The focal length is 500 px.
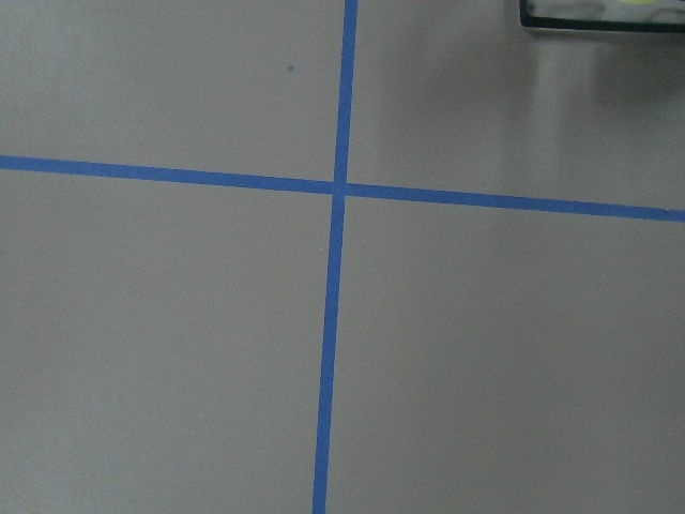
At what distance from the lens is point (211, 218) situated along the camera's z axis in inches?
14.92

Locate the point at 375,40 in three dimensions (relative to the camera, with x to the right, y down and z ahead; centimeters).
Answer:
(2.6, -17.2, 39.0)

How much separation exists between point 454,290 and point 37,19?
380mm

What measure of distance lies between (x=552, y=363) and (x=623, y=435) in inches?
3.22

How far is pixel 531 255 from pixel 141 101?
0.325m

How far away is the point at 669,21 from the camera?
1.329 ft

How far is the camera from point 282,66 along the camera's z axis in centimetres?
38.5

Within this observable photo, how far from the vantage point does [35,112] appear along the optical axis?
37.3 cm

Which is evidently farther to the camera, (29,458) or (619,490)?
(619,490)

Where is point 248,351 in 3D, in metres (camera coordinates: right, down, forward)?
(-0.071, 0.071, 0.378)

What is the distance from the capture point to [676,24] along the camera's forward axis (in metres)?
0.405

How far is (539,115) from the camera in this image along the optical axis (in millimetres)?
397

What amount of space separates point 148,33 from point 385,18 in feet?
0.603

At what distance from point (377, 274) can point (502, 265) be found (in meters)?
0.100

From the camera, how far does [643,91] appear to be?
15.87 inches

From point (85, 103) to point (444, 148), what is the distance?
0.910 feet

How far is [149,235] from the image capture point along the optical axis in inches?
14.79

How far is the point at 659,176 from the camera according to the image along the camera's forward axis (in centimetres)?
40.2

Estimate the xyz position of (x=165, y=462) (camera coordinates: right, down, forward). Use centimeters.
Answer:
(-13.3, 15.2, 37.2)
